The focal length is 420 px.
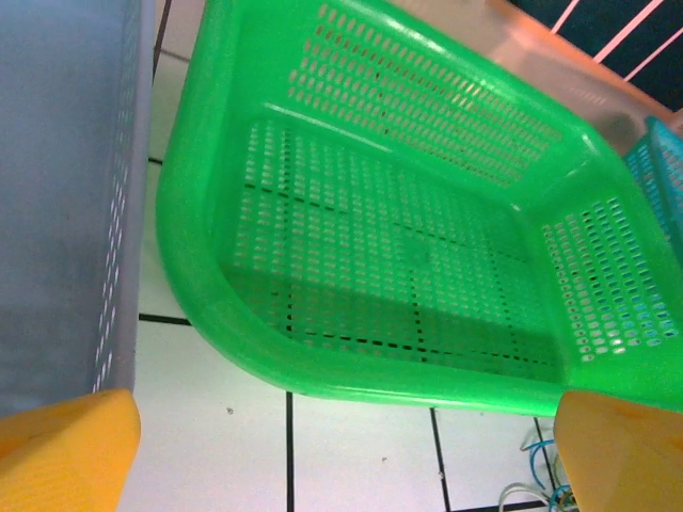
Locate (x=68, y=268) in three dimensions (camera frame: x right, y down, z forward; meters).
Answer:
(-0.129, 0.005, 0.199)

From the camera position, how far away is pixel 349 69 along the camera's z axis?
1.018 ft

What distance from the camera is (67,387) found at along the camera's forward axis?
17.9 cm

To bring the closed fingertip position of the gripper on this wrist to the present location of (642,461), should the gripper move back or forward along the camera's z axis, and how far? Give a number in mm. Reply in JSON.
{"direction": "back", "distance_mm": 25}

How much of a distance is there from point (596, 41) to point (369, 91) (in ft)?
0.901

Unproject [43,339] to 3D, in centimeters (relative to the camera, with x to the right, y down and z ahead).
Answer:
(-12.9, 3.6, 18.3)

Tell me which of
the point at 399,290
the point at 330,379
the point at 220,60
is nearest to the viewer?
the point at 330,379

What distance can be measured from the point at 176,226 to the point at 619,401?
128 mm

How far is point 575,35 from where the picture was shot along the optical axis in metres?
0.420

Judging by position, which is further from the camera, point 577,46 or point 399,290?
point 577,46

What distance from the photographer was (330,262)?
0.281m

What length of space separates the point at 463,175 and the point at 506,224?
65 millimetres

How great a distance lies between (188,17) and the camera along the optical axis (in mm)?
323

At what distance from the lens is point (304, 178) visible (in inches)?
11.98

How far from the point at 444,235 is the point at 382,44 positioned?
155 mm

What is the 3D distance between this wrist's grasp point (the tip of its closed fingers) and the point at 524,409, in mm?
116

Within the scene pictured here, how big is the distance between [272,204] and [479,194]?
222mm

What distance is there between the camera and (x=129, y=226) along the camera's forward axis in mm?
142

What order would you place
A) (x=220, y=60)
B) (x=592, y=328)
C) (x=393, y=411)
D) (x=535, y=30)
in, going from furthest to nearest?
1. (x=535, y=30)
2. (x=592, y=328)
3. (x=393, y=411)
4. (x=220, y=60)

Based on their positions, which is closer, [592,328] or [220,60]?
[220,60]

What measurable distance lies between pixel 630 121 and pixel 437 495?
0.518 meters

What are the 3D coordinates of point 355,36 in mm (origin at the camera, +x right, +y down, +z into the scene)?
(11, -153, 290)

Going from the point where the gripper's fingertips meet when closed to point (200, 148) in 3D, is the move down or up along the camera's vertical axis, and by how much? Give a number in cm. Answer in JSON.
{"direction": "up", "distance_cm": 7.5}

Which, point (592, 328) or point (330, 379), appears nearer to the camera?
point (330, 379)

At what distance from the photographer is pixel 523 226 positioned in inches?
16.45

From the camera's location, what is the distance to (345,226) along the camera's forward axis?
0.302 meters

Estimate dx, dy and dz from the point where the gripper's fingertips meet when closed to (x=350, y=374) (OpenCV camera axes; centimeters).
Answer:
(0.2, 0.5, 4.8)
